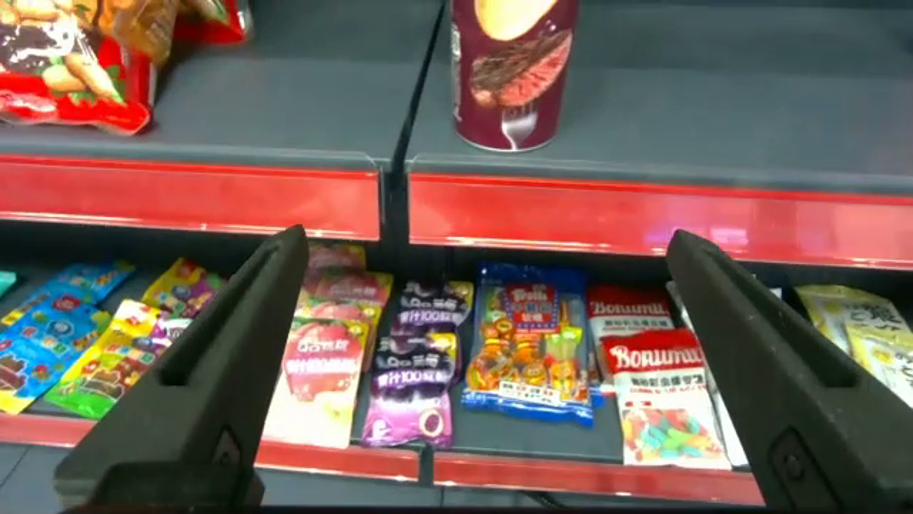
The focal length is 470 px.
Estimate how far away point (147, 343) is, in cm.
64.3
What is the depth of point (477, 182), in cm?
25.8
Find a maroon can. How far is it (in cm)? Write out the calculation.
Position in the image: (515, 72)
Endpoints: (452, 75), (565, 75)
Apparent size = 565 − 452 = 113 px
True size ≈ 6.1 cm
Distance from the camera = focal length × true size / apparent size = 470 × 6.1 / 113 = 25.4 cm
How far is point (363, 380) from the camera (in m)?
0.614
